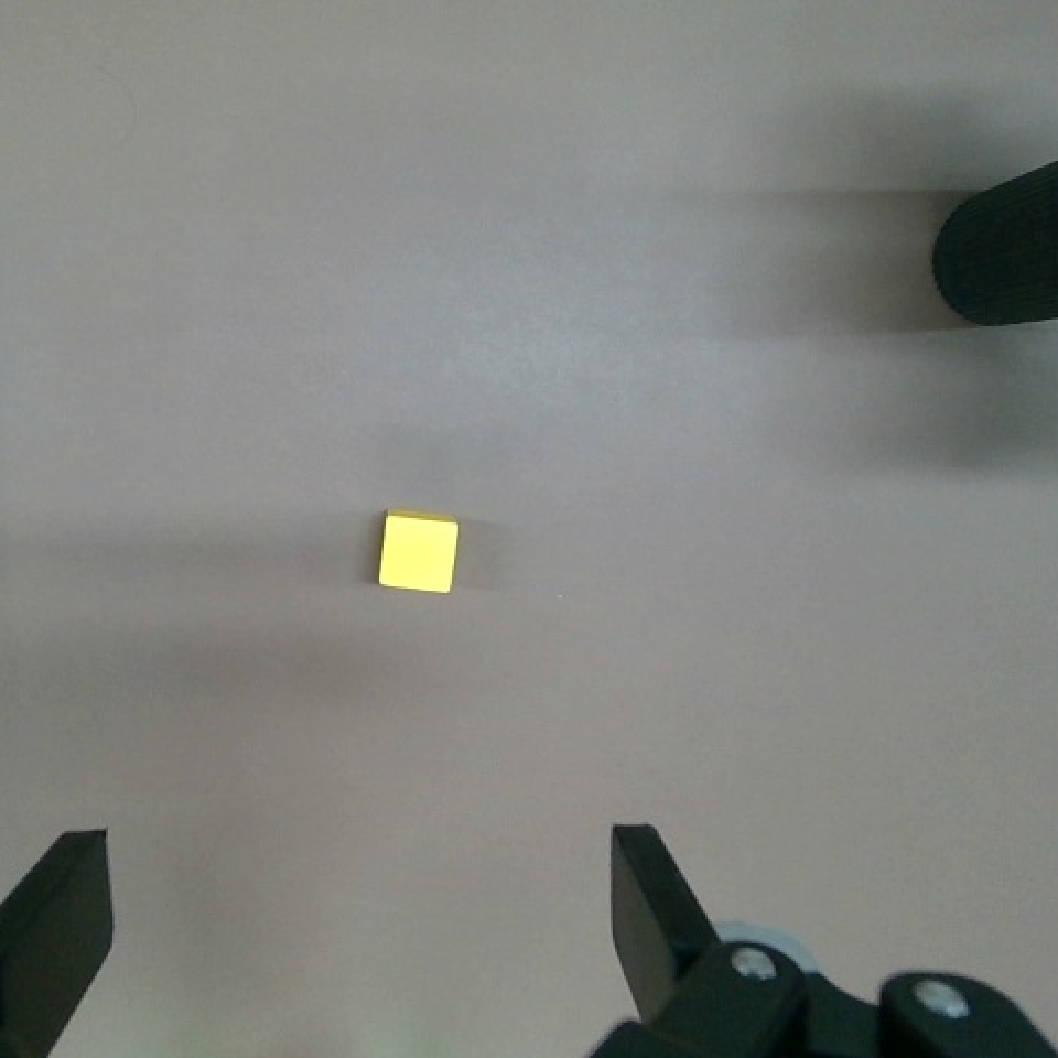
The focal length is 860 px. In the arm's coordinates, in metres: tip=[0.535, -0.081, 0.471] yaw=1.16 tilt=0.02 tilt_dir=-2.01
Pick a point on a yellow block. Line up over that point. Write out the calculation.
Yellow block: pixel (419, 541)
Going straight down, the gripper lands at: (409, 547)
Offset right in the image ~ 0.007 m
Offset up in the image ~ 0.004 m
Image right, in the arm's axes = (cos(yaw), sin(yaw)) = (cos(1.16), sin(1.16)) = (0.399, 0.917)
Image up, in the arm's axes = (-sin(yaw), cos(yaw)) = (-0.917, 0.399)
Move = offset right * image right + offset up * image up = 0.007 * (0.399, 0.917) + 0.004 * (-0.917, 0.399) = (-0.001, 0.008) m
Target = tip + move = (0.535, -0.081) + (-0.001, 0.008) = (0.534, -0.073) m
Distance to move = sqrt((-0.001)**2 + 0.008**2) = 0.008 m
Lined up already (within 0.02 m)? 0.008 < 0.02, so yes
